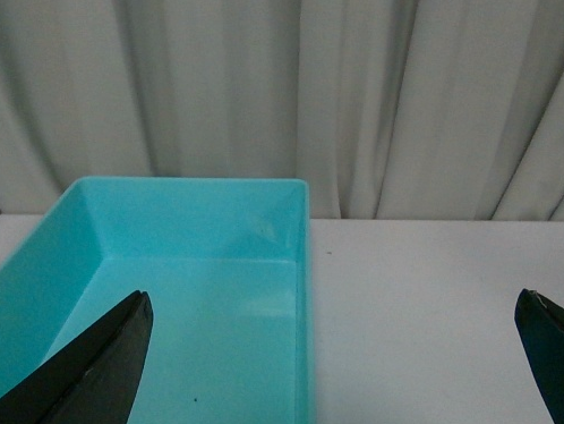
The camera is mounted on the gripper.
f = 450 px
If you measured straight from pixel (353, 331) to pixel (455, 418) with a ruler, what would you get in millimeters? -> 113 millimetres
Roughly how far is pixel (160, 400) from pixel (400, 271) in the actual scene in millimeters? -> 282 millimetres
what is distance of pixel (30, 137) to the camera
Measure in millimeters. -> 524 millimetres
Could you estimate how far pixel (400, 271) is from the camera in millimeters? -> 504 millimetres
